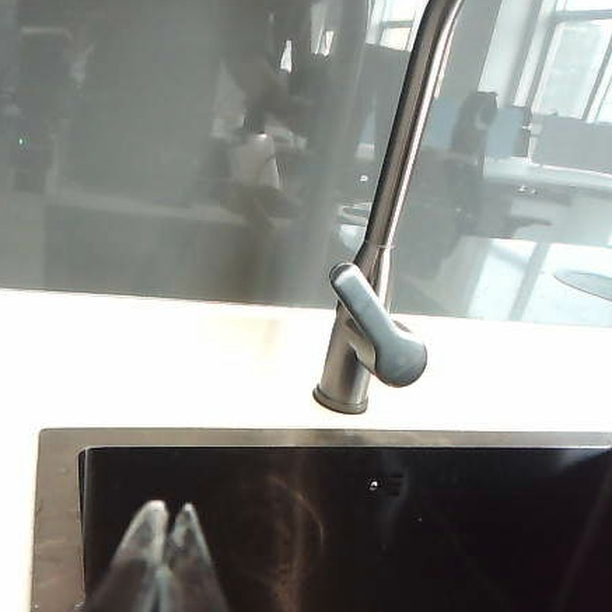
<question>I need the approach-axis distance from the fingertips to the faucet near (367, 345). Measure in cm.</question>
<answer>roughly 32.1 cm</answer>
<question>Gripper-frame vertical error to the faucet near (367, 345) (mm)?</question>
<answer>down by 190 mm</answer>
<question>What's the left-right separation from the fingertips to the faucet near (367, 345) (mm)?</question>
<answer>right by 106 mm</answer>
